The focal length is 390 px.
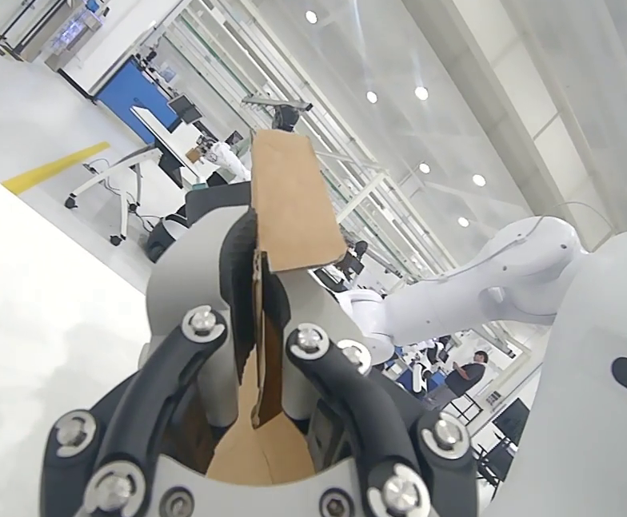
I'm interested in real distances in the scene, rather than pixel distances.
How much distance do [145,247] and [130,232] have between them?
18.7 cm

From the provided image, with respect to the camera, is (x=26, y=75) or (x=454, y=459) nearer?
(x=454, y=459)

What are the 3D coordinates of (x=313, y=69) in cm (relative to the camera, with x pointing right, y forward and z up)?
(2.0, 583.9, 295.4)

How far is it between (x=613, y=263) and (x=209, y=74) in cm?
637.2

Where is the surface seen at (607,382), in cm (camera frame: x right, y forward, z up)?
(24.6, 34.9, -10.4)

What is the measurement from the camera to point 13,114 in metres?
2.555

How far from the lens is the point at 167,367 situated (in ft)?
0.257

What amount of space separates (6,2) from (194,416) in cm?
494.2

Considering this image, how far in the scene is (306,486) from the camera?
0.064 m

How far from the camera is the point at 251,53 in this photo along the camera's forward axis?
18.783 feet

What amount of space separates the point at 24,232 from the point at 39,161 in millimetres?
2428

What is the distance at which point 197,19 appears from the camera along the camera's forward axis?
17.731 ft

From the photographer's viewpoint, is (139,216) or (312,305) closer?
(312,305)

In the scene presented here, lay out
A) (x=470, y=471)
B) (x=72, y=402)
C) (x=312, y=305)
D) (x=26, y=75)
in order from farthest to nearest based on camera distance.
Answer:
(x=26, y=75), (x=72, y=402), (x=312, y=305), (x=470, y=471)

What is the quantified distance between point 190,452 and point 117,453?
0.92 inches

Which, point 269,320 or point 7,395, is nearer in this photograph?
point 269,320

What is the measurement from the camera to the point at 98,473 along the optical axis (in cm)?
5.8

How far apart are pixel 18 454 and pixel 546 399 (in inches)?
18.73

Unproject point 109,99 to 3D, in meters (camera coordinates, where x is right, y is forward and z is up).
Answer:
(-2.921, 5.023, 2.313)

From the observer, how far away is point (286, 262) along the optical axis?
11.3 centimetres

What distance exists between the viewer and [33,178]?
6.863 ft

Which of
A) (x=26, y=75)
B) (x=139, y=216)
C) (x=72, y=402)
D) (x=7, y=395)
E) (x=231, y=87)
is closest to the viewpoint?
(x=7, y=395)

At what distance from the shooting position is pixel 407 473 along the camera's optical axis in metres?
0.066
